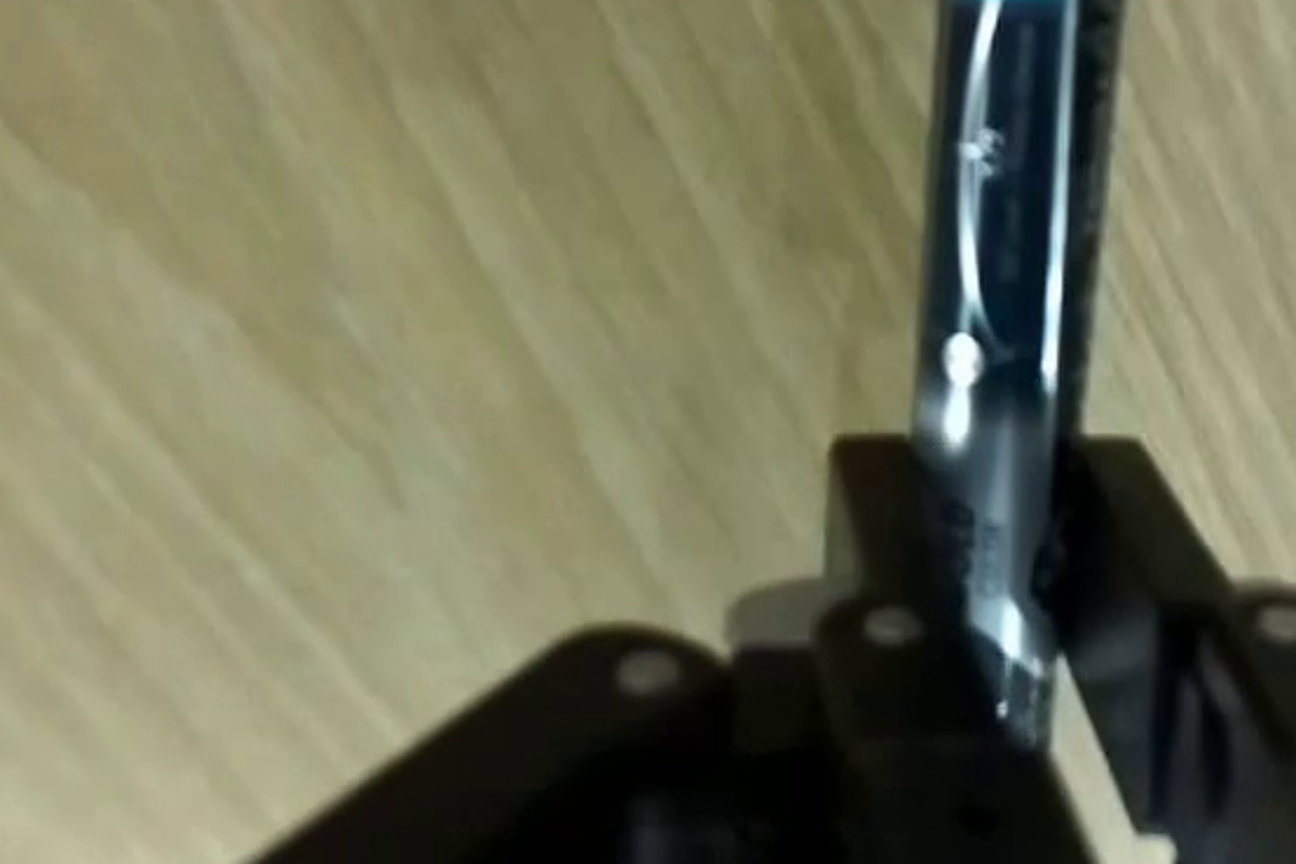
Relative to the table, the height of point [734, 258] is zero centimetres.
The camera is seventeen centimetres above the table.
